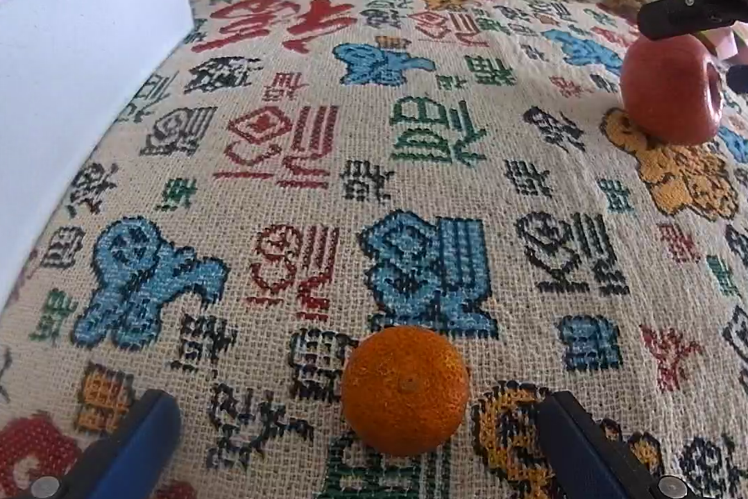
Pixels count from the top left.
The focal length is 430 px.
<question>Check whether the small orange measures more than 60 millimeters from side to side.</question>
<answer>nope</answer>
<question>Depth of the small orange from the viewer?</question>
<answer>92 millimeters</answer>
